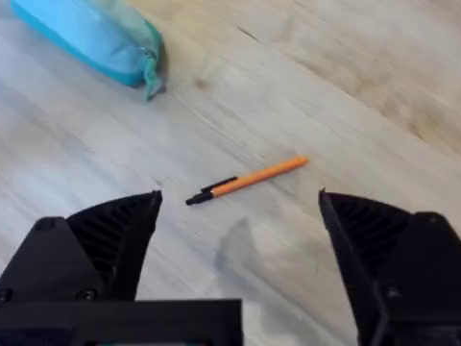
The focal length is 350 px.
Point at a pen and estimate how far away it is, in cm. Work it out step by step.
Position in the image: (248, 180)
Edge pixels: (185, 201), (306, 157)
Size in the image = √((306 - 185)² + (201 - 157)²) = 129 px
Physical size ≈ 14.5 cm
Depth = focal length × physical size / size in the image = 350 × 14.5 / 129 = 39.3 cm
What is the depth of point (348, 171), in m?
0.389
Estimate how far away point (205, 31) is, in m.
0.438
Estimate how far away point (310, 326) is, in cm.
36.9
